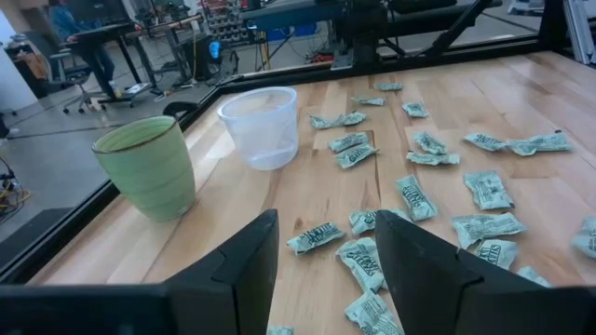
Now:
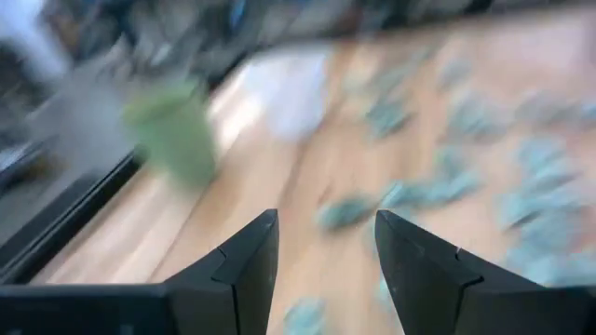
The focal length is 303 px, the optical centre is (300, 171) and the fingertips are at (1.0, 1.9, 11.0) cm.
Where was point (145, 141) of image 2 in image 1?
[121, 171]
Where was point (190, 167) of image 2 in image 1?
[167, 197]
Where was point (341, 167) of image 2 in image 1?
[314, 198]
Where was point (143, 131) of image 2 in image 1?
[119, 161]
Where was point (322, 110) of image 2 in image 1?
[295, 144]
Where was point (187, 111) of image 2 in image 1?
[167, 140]
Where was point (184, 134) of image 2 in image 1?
[161, 164]
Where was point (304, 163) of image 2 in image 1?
[278, 193]
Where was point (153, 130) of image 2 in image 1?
[129, 160]
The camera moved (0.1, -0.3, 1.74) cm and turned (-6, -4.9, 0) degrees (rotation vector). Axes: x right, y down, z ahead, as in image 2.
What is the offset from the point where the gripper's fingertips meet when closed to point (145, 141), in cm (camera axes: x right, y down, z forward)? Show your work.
Same point in image 1: (121, 171)
Lens distortion: small
With the camera's turn undone = (121, 171) rotated by (6, 4.9, 0) degrees = (154, 140)
Disparity in x = 154 − 145 = 9 px, too small to triangulate
Depth ≈ 30.0 cm
Right of the camera ≈ -15.5 cm
Down from the camera ≈ -2.9 cm
Offset = (right, down, depth) − fingertips = (-15.5, -2.9, 30.0) − (1.0, 1.9, 11.0) = (-16.5, -4.8, 19.0) cm
Is that point where the fingertips would close? no
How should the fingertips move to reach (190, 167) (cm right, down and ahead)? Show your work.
Same point in image 1: (167, 197)
Lens distortion: small
With the camera's turn undone = (167, 197) rotated by (6, 4.9, 0) degrees = (197, 165)
Disparity in x = 197 − 190 = 7 px, too small to triangulate
Depth ≈ 31.9 cm
Right of the camera ≈ -11.7 cm
Down from the camera ≈ -0.3 cm
Offset = (right, down, depth) − fingertips = (-11.7, -0.3, 31.9) − (1.0, 1.9, 11.0) = (-12.7, -2.2, 20.9) cm
Is that point where the fingertips would close? no
